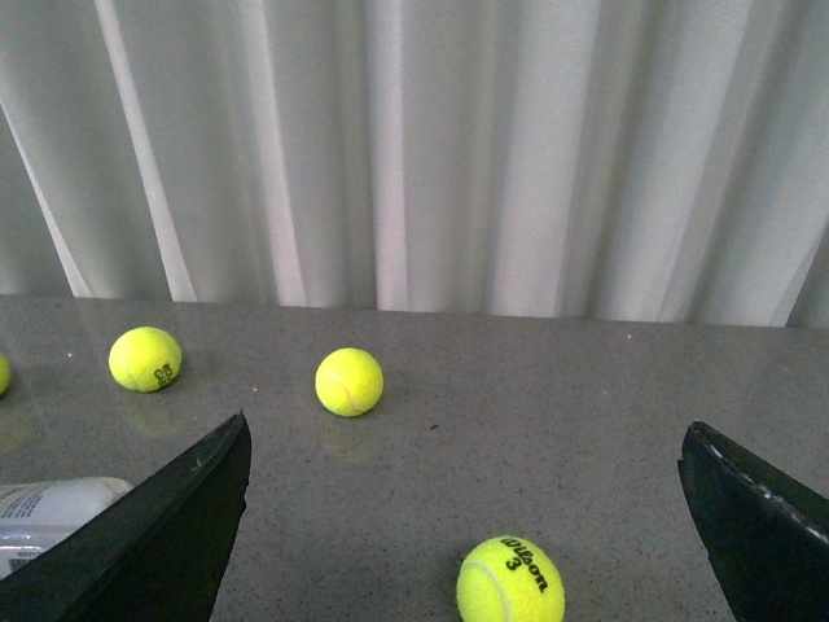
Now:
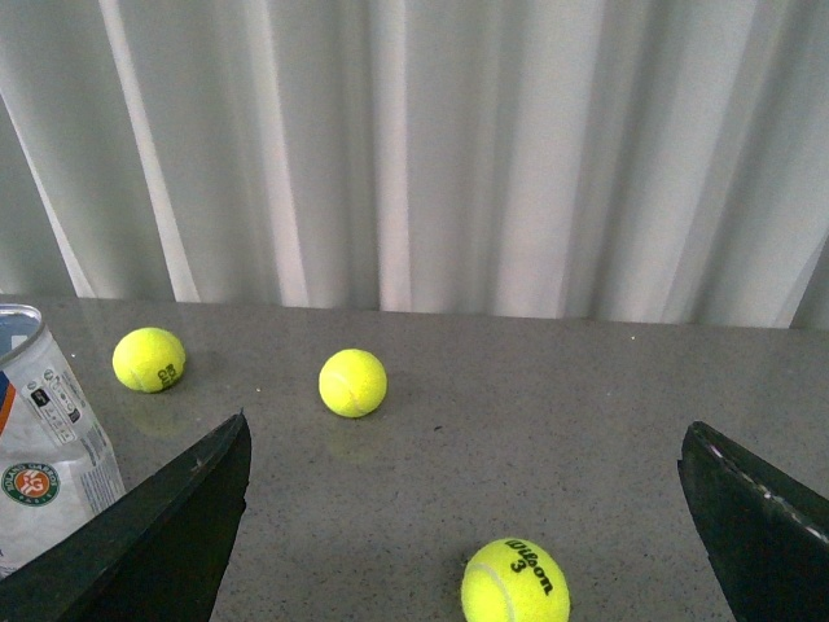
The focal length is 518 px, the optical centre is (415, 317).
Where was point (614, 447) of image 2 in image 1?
[610, 446]
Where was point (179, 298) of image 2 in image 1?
[176, 298]
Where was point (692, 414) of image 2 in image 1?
[688, 412]
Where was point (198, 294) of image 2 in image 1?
[195, 294]
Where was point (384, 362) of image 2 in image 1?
[380, 361]
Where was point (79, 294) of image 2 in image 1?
[75, 294]
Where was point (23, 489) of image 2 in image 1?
moved
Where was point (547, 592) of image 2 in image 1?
[542, 590]
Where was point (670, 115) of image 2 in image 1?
[665, 115]
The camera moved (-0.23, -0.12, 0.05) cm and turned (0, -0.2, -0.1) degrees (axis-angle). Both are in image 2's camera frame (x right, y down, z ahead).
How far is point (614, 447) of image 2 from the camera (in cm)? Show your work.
Match in image 1: (610, 446)
Lens distortion: small
With the camera's turn undone = (610, 446) rotated by (0, 0.2, 0.1) degrees = (612, 447)
Parallax in x = 612 - 614 = -2 px, too small to triangulate
Depth: about 49.3 cm
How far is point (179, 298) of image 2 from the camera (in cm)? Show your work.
Match in image 1: (176, 298)
Lens distortion: small
With the camera's turn undone = (176, 298) rotated by (0, 0.2, 0.1) degrees = (178, 298)
Parallax in x = 178 - 179 = -1 px, too small to triangulate
Depth: about 74.2 cm
